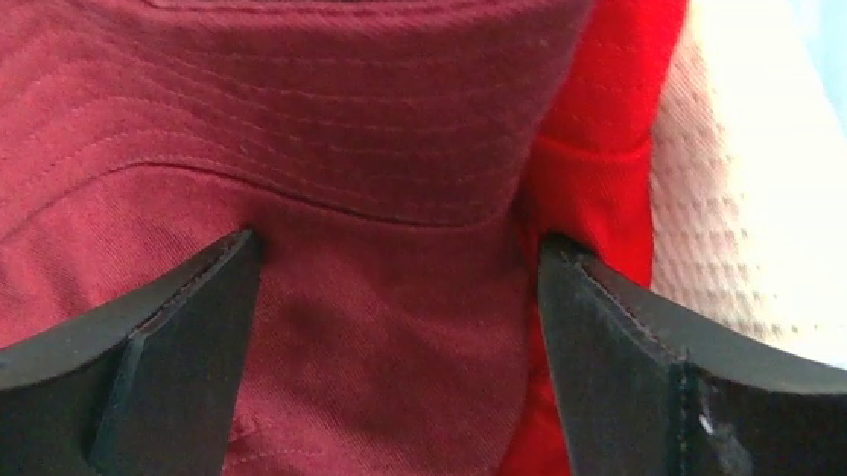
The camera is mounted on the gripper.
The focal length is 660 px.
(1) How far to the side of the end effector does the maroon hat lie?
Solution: 0.8 inches to the left
